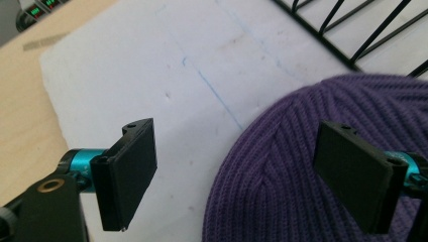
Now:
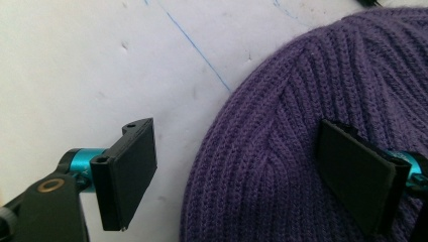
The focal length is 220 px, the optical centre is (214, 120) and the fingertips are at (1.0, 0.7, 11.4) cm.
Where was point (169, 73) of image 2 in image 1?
[198, 115]
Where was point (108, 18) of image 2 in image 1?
[156, 75]
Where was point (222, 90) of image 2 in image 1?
[236, 129]
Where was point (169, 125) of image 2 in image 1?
[197, 154]
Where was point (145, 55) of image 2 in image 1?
[182, 102]
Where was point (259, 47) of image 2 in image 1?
[265, 98]
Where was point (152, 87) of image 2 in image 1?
[187, 125]
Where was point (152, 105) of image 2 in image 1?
[187, 139]
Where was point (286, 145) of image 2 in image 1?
[276, 171]
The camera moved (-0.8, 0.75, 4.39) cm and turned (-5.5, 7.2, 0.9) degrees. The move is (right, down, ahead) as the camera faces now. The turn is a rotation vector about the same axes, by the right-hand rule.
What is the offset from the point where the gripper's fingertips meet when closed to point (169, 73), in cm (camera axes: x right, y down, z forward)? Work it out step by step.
Match in image 1: (198, 115)
Lens distortion: small
With the camera's turn undone = (198, 115) rotated by (5.5, -7.2, -0.9) degrees = (169, 94)
Shift in y = 94 - 73 = 21 px
Pixels from centre = 94 - 120 = -26 px
Depth = (focal length * move down - pixels from centre * move ahead) / shift = (220 * 0.75 - (-26) * 4.39) / 21 = (165 - (-114.14)) / 21 = 279.14 / 21 = 13.3 cm
Right of the camera = (x - centre x) * depth / focal length = (169 - 214) * 13.3 / 220 = -2.7 cm
Down from the camera = (y - centre y) * depth / focal length = (73 - 120) * 13.3 / 220 = -2.8 cm
From the fingertips = (right, down, depth) - fingertips = (-2.7, -2.8, 13.3) - (1.0, 0.7, 11.4) = (-3.7, -3.5, 1.9) cm
Between the fingers? no
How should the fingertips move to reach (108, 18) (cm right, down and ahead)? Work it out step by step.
Match in image 1: (156, 75)
Lens distortion: small
With the camera's turn undone = (156, 75) rotated by (5.5, -7.2, -0.9) degrees = (122, 51)
Shift in y = 51 - 18 = 33 px
Pixels from centre = 51 - 120 = -69 px
Depth = (focal length * move down - pixels from centre * move ahead) / shift = (220 * 0.75 - (-69) * 4.39) / 33 = (165 - (-302.91)) / 33 = 467.91 / 33 = 14.2 cm
Right of the camera = (x - centre x) * depth / focal length = (108 - 214) * 14.2 / 220 = -6.8 cm
Down from the camera = (y - centre y) * depth / focal length = (18 - 120) * 14.2 / 220 = -6.6 cm
From the fingertips = (right, down, depth) - fingertips = (-6.8, -6.6, 14.2) - (1.0, 0.7, 11.4) = (-7.8, -7.3, 2.8) cm
Between the fingers? no
